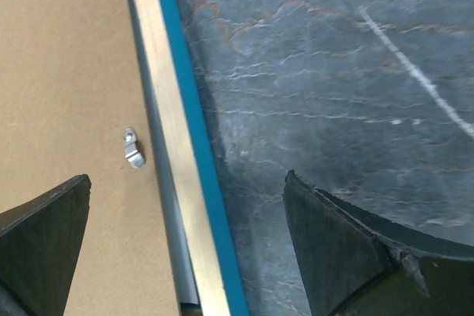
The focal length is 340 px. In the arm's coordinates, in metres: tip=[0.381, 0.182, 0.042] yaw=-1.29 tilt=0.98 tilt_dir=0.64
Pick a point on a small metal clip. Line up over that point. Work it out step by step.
Small metal clip: pixel (134, 157)
Going straight down, the gripper lands at: (200, 178)
Error right in the picture ≈ -0.040 m
Error up in the picture ≈ 0.009 m
Picture right, in the arm's axes = (cos(yaw), sin(yaw)) = (cos(-1.29), sin(-1.29)) = (0.277, -0.961)
Picture up, in the arm's axes = (-sin(yaw), cos(yaw)) = (0.961, 0.277)
Move = error right * picture right + error up * picture up = -0.040 * (0.277, -0.961) + 0.009 * (0.961, 0.277) = (-0.002, 0.041) m
New position = tip + move = (0.381, 0.182) + (-0.002, 0.041) = (0.379, 0.223) m
Distance to move = sqrt((-0.002)^2 + 0.041^2) = 0.041 m
Lined up to begin with (within 0.02 m)? 0.041 >= 0.02, so no
